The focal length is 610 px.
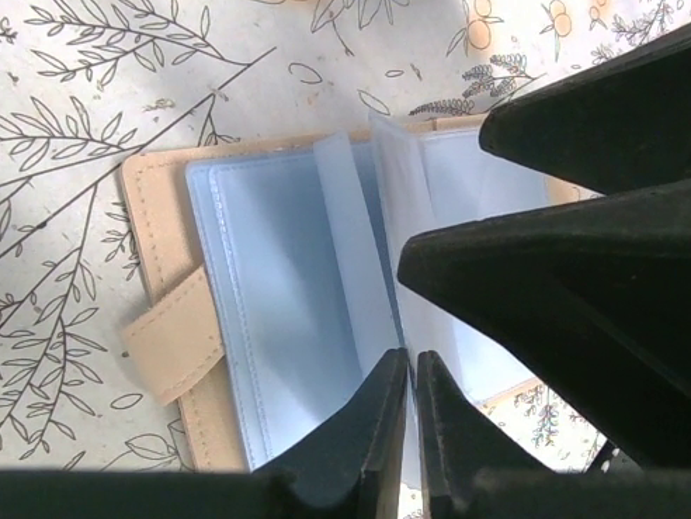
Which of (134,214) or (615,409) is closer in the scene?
(615,409)

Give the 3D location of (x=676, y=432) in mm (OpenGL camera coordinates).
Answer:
(64, -34, -109)

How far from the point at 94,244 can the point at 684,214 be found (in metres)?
0.136

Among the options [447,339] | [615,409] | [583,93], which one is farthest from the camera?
[447,339]

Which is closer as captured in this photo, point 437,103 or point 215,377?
point 215,377

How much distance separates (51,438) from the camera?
6.08 inches

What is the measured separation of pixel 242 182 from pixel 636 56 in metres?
0.104

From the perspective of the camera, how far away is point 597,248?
0.314ft

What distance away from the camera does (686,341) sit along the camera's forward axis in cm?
9.9

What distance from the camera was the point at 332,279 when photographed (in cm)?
18.1

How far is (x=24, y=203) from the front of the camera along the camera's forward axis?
0.153m

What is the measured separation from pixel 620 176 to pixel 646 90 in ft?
0.087

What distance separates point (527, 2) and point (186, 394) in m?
0.192

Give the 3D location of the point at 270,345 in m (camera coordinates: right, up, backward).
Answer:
(-0.020, -0.024, -0.172)

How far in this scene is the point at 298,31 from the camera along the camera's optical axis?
0.615ft

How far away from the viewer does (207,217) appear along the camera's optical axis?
16.1 centimetres

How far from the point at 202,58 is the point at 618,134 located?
0.114 m

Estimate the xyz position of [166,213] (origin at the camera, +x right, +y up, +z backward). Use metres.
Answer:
(-0.045, 0.012, -0.163)

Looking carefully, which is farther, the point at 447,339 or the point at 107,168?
the point at 447,339

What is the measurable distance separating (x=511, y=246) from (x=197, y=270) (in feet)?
0.284

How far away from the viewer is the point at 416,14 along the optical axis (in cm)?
20.8

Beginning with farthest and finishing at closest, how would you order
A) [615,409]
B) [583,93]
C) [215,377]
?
[215,377] → [583,93] → [615,409]

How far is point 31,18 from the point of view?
0.507 ft
